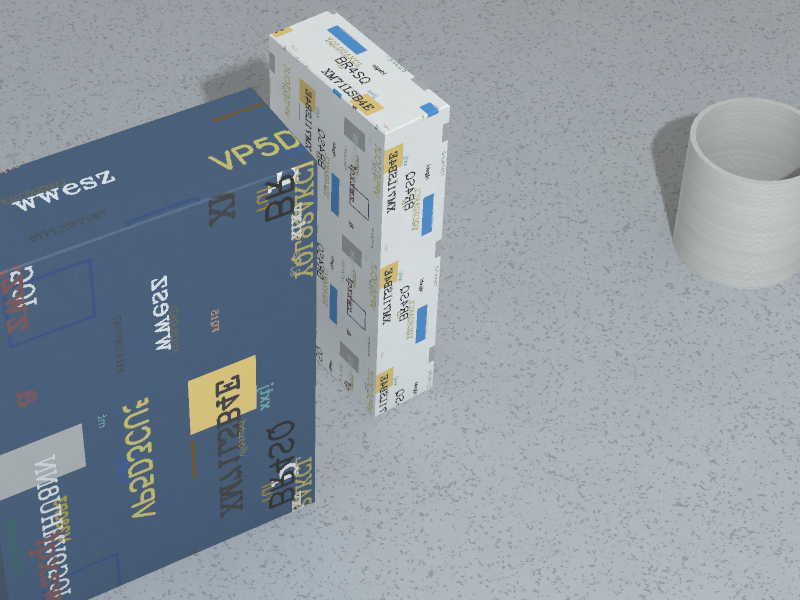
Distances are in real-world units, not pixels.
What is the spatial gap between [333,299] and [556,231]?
18.3 cm

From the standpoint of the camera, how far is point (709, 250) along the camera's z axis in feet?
3.832

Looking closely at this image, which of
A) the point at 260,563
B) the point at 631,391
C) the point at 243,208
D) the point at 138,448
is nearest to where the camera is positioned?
the point at 243,208

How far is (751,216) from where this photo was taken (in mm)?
1141

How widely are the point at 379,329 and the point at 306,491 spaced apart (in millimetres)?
89

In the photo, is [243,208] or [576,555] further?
[576,555]

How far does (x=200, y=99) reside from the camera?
4.218 ft

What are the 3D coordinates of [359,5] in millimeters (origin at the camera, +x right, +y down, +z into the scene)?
(-26, -191, 1363)

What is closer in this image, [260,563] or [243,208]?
[243,208]

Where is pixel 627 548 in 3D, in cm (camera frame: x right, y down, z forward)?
(11.2, 12.3, 103.7)

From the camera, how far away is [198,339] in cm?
92.9

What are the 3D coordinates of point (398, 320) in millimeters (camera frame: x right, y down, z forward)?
(-1, 10, 1058)

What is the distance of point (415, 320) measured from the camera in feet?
3.501

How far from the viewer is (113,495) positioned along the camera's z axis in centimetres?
96.4

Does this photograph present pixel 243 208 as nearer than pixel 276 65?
Yes

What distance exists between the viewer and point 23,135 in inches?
49.39

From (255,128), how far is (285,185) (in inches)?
1.30

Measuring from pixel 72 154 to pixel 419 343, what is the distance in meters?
0.253

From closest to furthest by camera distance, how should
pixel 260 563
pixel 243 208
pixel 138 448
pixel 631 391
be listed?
pixel 243 208 → pixel 138 448 → pixel 260 563 → pixel 631 391

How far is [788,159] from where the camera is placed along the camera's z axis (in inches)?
46.98

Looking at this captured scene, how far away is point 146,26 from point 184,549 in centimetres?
44.0

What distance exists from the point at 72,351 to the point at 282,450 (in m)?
0.154

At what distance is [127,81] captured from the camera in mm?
1296
